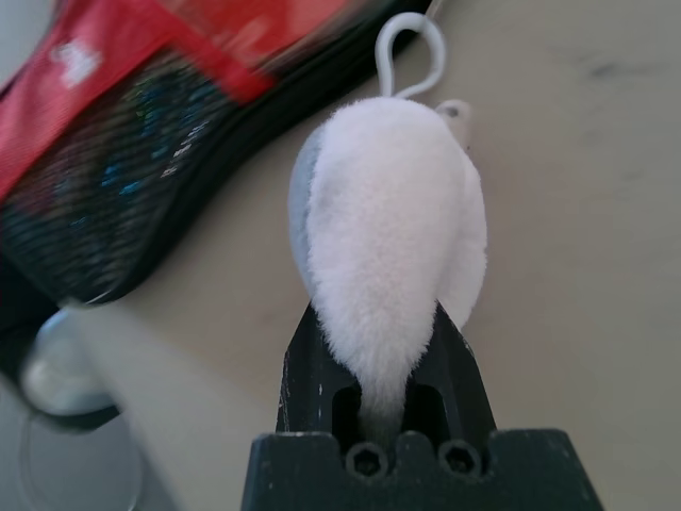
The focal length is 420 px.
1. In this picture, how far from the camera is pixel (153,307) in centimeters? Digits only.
18.2
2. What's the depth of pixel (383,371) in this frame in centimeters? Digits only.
8.3
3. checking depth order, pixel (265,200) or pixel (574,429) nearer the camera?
pixel (574,429)
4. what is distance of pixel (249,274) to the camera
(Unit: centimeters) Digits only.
17.0
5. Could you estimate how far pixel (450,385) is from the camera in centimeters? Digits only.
7.8
